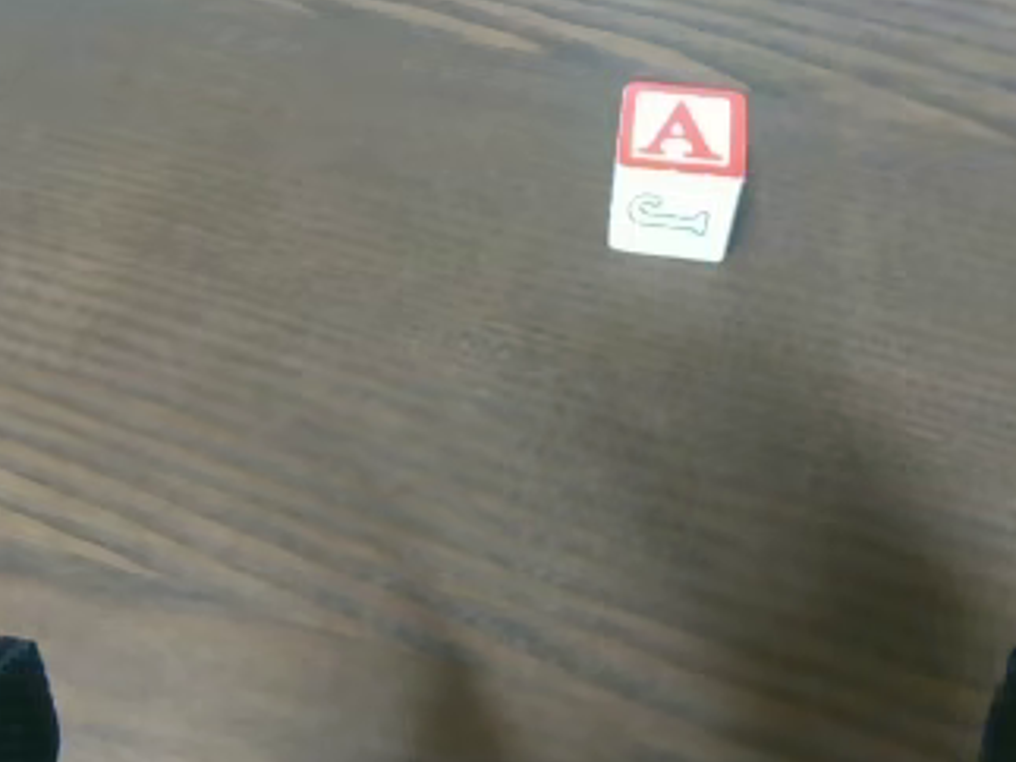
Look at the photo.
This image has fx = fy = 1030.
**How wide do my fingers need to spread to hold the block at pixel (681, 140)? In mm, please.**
30

